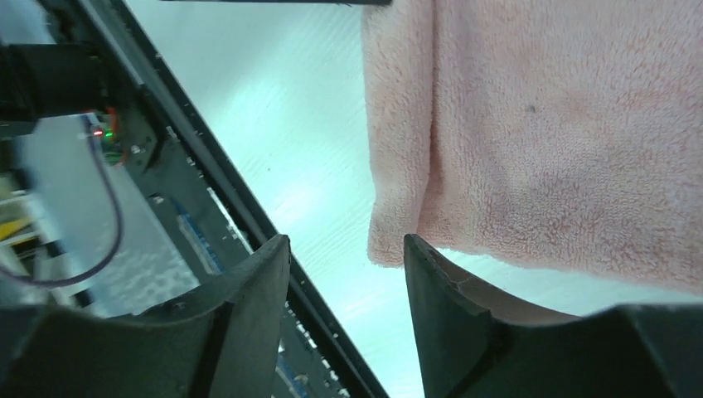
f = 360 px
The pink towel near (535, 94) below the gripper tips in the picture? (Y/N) N.
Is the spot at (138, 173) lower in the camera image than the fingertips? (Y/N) N.
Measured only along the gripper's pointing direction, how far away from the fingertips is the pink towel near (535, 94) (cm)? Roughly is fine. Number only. 4
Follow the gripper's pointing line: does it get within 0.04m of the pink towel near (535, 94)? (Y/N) N.
